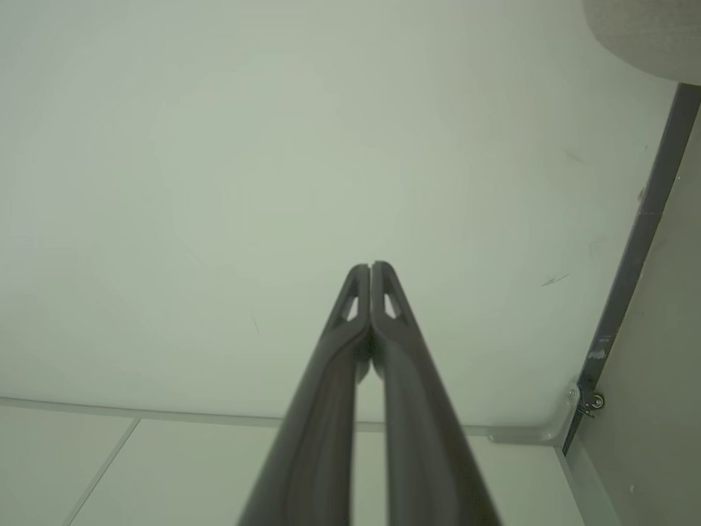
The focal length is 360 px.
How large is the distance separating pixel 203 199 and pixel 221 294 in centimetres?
23.0

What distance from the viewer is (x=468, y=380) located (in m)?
0.914

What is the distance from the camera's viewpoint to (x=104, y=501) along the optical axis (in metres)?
0.824

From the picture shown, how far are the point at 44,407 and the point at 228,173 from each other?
1007mm

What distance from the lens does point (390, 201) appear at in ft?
2.404

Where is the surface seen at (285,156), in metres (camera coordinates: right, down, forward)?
(-0.122, -0.202, 0.708)

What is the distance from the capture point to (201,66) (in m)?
0.644

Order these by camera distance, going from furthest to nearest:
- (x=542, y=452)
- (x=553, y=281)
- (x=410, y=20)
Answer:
(x=542, y=452) > (x=553, y=281) > (x=410, y=20)

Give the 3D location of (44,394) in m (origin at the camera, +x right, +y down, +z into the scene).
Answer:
(-0.929, 0.397, 1.054)

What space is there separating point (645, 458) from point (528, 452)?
1.192ft

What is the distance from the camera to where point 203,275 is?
2.731 feet

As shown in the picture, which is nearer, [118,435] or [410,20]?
[410,20]

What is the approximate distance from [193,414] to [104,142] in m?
0.757

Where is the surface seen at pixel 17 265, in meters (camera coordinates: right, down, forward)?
(-0.799, 0.005, 0.855)

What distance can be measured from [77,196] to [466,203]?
80.5 cm

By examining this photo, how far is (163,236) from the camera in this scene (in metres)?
0.791

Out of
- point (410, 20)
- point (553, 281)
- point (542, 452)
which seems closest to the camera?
point (410, 20)

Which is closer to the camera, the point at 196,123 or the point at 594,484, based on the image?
the point at 196,123

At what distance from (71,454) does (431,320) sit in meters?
1.055

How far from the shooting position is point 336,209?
0.747 m

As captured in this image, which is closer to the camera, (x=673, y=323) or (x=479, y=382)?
(x=673, y=323)

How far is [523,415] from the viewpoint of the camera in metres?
0.954

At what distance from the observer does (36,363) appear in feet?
3.280
